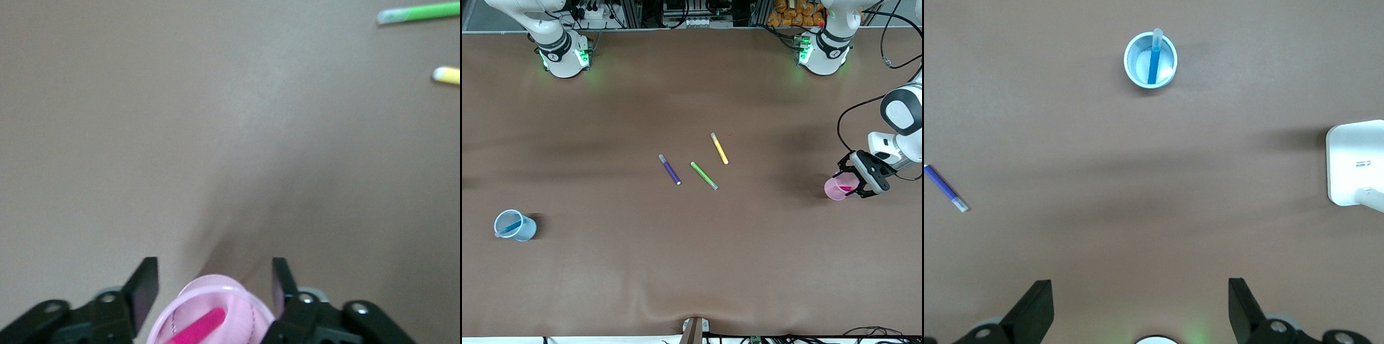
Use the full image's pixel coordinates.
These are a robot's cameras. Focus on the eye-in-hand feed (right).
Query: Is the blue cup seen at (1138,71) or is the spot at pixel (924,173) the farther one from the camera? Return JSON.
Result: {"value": "spot at pixel (924,173)"}
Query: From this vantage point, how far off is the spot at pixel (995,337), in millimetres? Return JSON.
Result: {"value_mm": 101}
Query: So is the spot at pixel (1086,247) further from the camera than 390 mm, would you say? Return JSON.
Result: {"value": true}
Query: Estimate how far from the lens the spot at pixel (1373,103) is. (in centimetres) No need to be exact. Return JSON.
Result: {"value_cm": 57}
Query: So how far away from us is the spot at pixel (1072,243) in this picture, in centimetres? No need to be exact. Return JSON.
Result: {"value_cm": 69}
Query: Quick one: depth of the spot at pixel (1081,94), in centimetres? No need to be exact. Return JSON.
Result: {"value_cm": 62}
